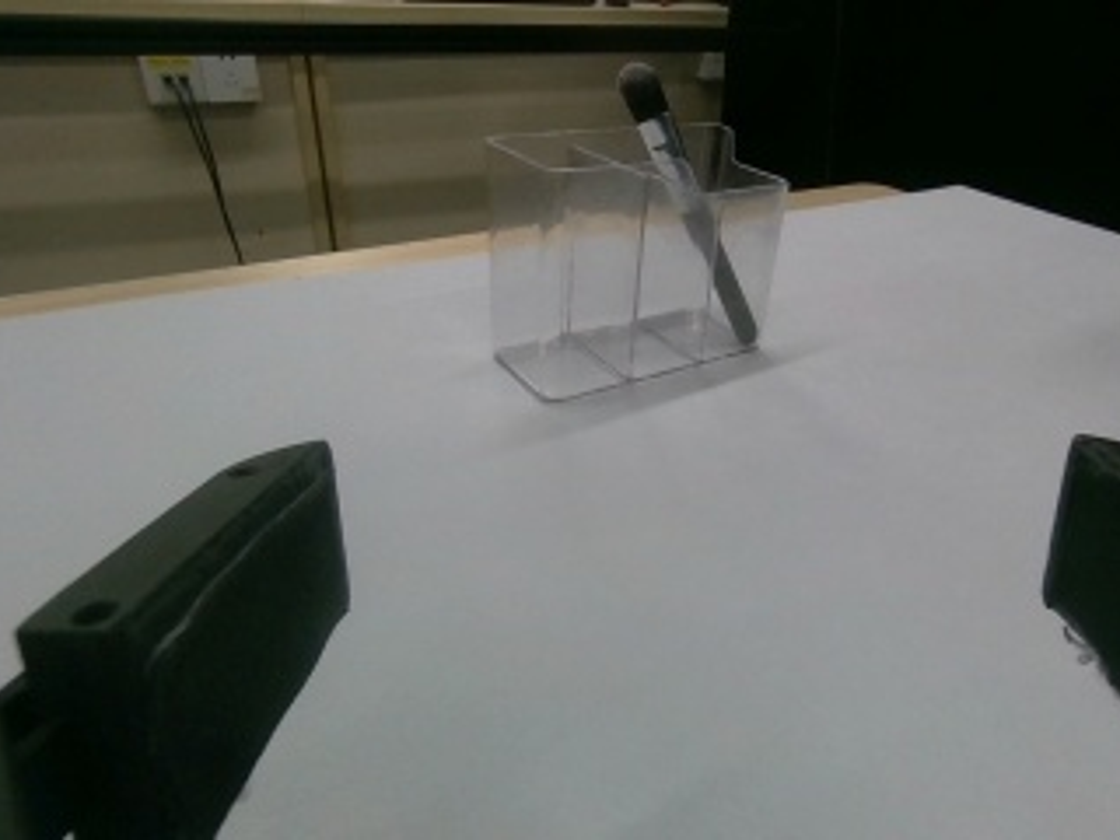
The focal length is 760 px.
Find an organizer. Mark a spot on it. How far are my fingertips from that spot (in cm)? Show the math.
Where the fingertips would meet: pixel (685, 470), depth ~ 11.4 cm
Organizer: pixel (631, 250), depth ~ 31.2 cm
Ahead = object depth - fingertip depth = 31.2 - 11.4 = 19.8 cm
Right of the fingertips ~ -0.5 cm
Down from the fingertips ~ -7.7 cm
Straight-line distance = sqrt(ahead**2 + right**2 + down**2) = sqrt(19.8**2 + (-0.5)**2 + (-7.7)**2) = 21.3 cm
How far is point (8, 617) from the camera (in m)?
0.213
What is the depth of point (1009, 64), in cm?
114.0
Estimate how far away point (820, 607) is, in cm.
23.6
